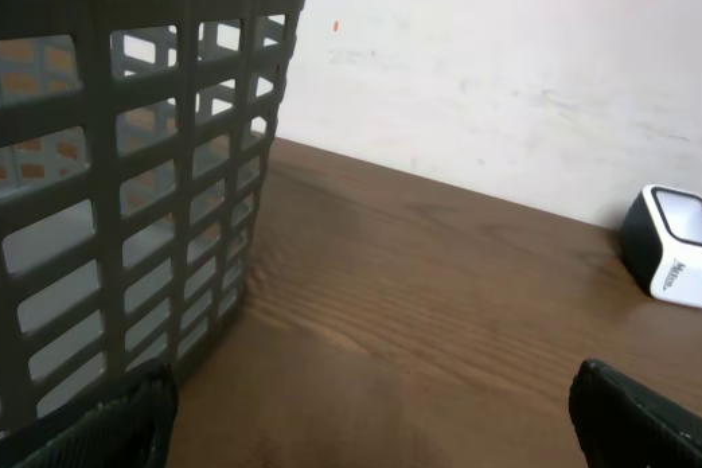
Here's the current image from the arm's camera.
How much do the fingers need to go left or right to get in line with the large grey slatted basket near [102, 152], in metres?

0.078 metres to the left

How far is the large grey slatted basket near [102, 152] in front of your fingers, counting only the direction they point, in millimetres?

roughly 53 millimetres

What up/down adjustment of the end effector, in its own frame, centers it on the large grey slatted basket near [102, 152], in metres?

0.036 metres up

